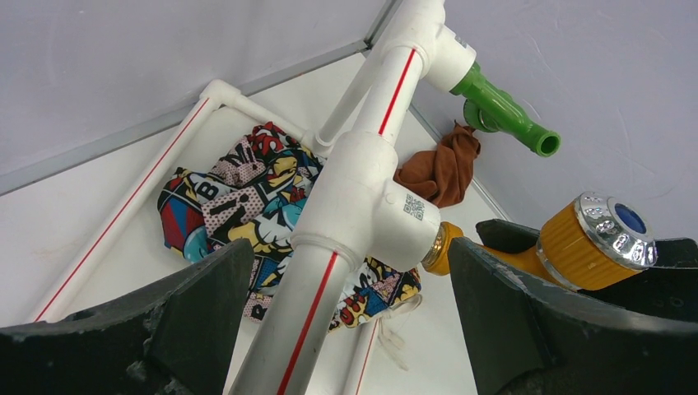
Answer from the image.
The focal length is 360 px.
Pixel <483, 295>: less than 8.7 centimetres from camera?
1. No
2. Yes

1.

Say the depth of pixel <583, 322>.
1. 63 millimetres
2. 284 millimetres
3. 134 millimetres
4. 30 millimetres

1.

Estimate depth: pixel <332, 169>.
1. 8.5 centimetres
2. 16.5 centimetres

2.

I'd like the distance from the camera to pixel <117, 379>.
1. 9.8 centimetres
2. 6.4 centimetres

2.

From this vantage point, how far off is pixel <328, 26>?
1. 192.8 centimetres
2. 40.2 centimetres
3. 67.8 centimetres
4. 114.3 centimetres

3.

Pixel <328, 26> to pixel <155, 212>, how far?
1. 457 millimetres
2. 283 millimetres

1.

